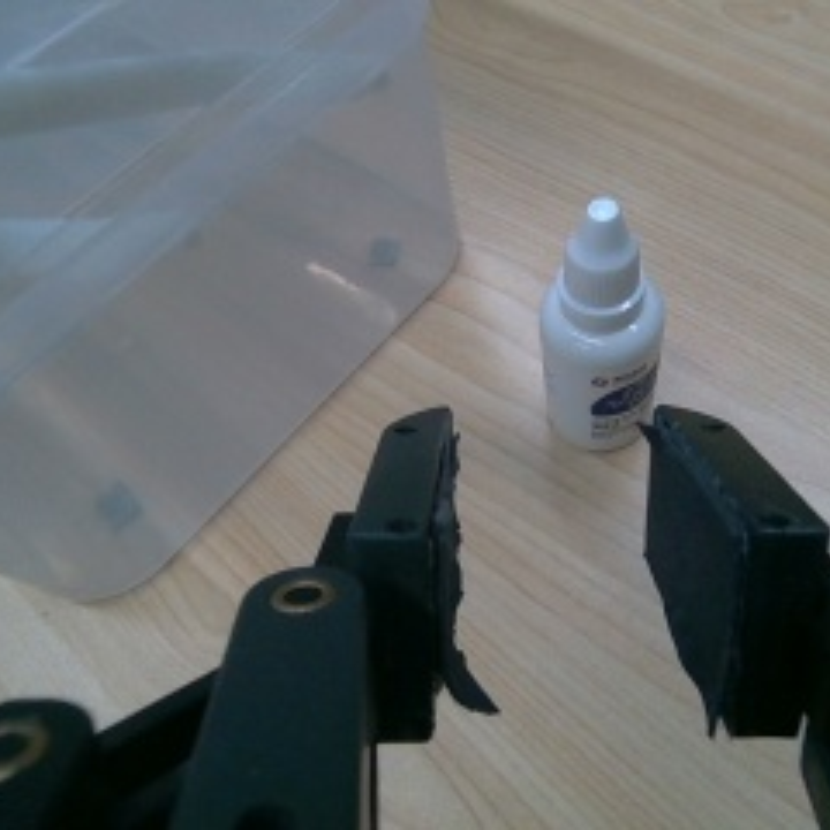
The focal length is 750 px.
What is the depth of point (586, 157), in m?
0.274
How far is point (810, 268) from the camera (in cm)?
24.2
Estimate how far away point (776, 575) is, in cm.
7.3
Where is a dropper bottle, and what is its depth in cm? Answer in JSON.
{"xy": [600, 330], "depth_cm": 17.3}
